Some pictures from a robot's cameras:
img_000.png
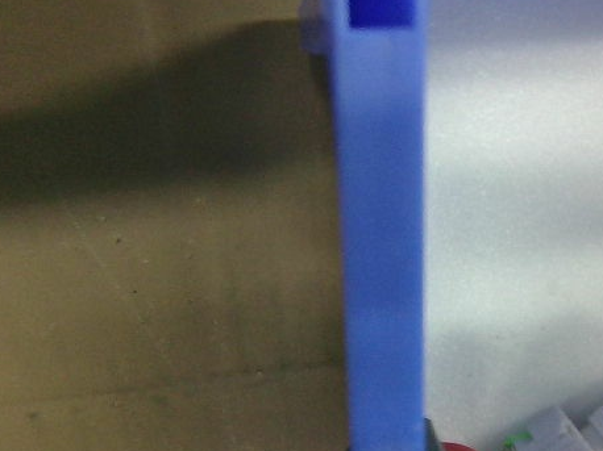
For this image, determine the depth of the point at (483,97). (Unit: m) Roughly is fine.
About 0.24m
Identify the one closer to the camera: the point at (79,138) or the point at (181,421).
The point at (79,138)
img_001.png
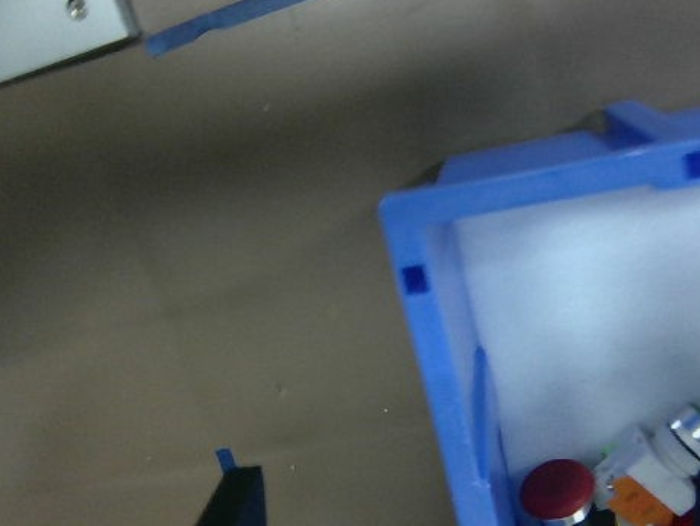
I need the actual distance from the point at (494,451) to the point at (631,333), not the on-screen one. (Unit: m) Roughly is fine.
About 0.09m
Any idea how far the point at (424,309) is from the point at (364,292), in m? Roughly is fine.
About 0.16m
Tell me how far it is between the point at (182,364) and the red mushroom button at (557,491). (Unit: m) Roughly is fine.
About 0.22m
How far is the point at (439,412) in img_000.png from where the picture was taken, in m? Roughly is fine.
About 0.29m
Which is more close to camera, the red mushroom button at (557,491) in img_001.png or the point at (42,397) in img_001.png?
The red mushroom button at (557,491) in img_001.png
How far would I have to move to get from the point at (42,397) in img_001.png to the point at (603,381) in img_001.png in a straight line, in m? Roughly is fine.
About 0.33m
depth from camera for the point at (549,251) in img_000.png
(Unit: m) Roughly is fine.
About 0.27m
